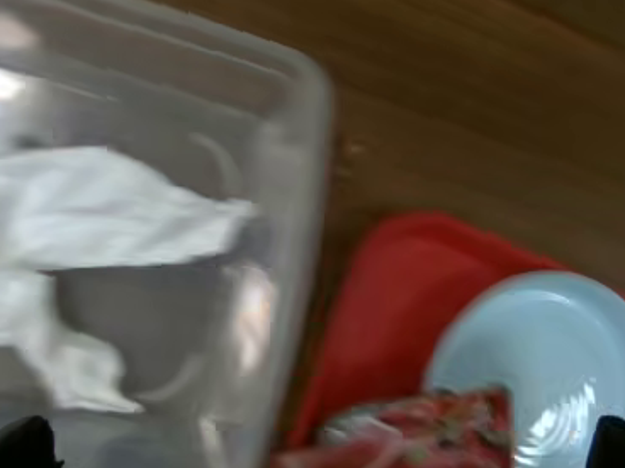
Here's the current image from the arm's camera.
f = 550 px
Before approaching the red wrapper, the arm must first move 4.1cm right and 15.1cm down.
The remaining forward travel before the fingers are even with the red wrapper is 14.7cm.
